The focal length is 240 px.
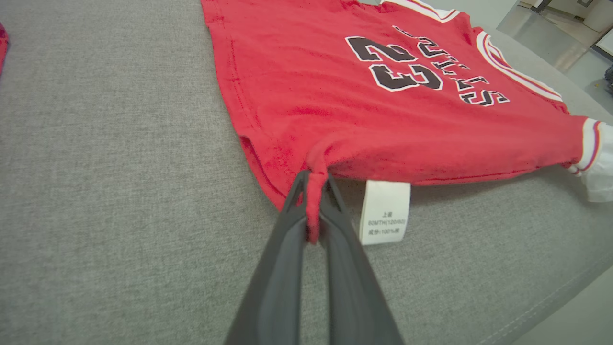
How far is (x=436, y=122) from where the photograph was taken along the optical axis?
204 millimetres

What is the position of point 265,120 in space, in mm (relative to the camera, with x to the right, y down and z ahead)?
(-29, -30, 161)

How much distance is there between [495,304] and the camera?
14.7 centimetres

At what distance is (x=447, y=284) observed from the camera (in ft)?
0.475

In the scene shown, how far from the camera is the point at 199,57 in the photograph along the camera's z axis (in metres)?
0.196

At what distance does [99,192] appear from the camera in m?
0.121

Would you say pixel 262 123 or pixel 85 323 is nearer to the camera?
pixel 85 323

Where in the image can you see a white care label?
[385, 212]

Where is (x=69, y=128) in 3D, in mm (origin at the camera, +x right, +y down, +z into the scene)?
(-145, -21, 135)

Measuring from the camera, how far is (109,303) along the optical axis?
0.329 ft

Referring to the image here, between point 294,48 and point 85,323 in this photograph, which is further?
point 294,48

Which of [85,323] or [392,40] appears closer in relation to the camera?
[85,323]

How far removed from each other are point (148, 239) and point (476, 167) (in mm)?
217

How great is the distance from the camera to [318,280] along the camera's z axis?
12.7cm

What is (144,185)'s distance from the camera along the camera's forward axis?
128 mm

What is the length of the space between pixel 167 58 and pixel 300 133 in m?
0.132

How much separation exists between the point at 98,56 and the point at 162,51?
1.81 inches

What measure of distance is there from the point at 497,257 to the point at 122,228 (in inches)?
9.40
